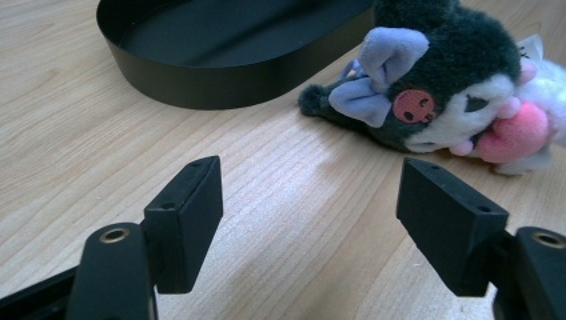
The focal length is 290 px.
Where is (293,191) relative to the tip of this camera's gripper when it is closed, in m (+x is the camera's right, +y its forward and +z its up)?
(-0.005, 0.033, -0.008)

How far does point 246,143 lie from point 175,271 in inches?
4.02

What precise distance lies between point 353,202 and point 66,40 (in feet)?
0.78

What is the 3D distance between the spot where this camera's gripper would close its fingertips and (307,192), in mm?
34

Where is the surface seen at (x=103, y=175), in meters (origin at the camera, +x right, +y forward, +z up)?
(-0.092, 0.148, -0.008)

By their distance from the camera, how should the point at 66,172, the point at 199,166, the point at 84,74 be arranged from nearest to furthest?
1. the point at 199,166
2. the point at 66,172
3. the point at 84,74

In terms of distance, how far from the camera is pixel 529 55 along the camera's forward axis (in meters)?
0.15

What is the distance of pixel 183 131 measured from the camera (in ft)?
0.55

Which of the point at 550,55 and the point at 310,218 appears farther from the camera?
the point at 550,55

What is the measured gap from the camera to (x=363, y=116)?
14.4cm

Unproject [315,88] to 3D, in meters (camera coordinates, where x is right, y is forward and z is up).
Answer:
(0.019, 0.170, 0.042)

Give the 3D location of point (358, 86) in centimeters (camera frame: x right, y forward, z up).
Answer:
(3.6, 13.8, 3.6)

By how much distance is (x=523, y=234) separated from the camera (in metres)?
0.06

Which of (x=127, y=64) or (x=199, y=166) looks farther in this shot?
(x=127, y=64)

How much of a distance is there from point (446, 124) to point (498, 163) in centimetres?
4.3

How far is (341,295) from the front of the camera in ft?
0.39

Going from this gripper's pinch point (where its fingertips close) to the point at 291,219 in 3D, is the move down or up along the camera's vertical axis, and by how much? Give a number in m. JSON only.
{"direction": "down", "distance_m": 0.021}

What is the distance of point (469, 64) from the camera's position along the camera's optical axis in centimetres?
11.6

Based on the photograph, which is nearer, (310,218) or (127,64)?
(310,218)

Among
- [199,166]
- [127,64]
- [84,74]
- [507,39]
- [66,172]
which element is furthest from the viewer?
[84,74]

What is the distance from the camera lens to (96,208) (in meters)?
0.14

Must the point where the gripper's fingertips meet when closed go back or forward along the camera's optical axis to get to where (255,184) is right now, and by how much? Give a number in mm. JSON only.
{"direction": "forward", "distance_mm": 35}

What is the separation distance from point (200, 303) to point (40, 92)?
0.17 meters

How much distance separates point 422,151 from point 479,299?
0.07 m

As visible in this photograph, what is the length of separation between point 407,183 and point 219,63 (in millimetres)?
157

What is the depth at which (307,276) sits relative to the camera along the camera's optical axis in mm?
122

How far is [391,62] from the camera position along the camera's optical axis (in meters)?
0.12
